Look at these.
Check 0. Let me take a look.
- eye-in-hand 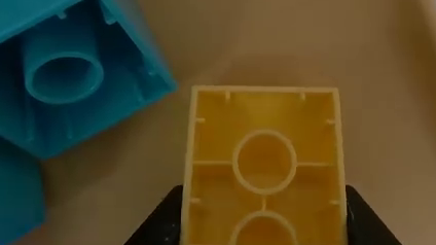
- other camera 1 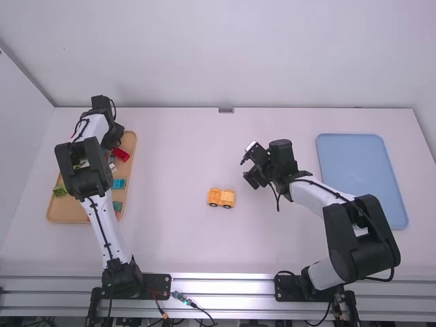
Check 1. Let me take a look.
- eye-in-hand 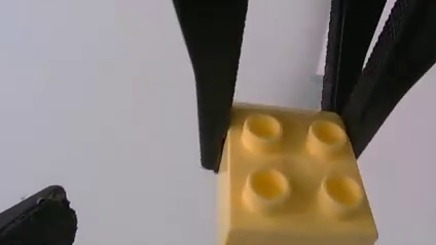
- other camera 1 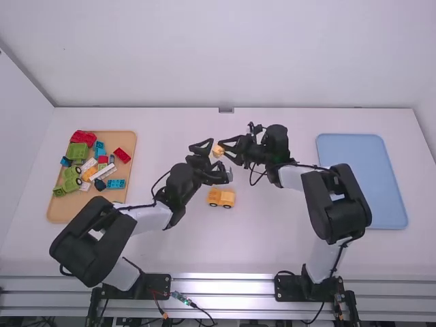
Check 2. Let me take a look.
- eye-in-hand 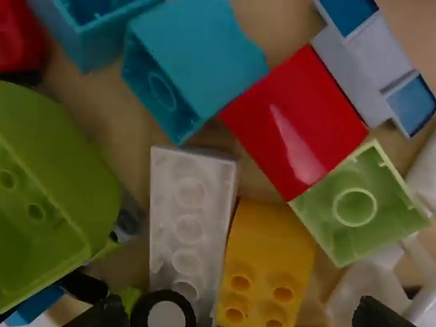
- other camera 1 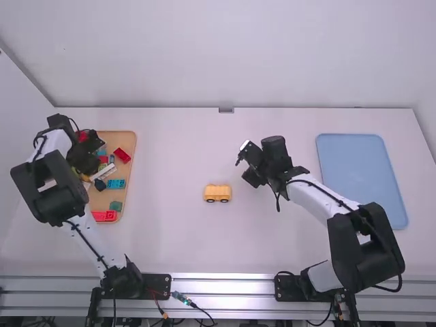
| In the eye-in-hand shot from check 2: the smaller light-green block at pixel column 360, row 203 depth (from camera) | 100 millimetres |
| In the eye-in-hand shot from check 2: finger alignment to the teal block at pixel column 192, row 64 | 13 millimetres left; 67 millimetres up |
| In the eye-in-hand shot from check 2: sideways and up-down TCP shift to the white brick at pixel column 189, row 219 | 19 millimetres left; 10 millimetres up |
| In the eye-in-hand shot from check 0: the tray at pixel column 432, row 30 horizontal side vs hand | right |
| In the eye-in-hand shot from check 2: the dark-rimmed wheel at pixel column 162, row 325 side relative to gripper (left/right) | left |
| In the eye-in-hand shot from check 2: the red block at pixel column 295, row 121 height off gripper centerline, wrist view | 53 millimetres up |
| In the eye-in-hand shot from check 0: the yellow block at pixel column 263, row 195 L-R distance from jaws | 1 millimetre right |
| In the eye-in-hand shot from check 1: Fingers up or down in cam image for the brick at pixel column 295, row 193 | up |
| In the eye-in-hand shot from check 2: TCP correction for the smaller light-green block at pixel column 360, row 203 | 38 millimetres right; 27 millimetres up |
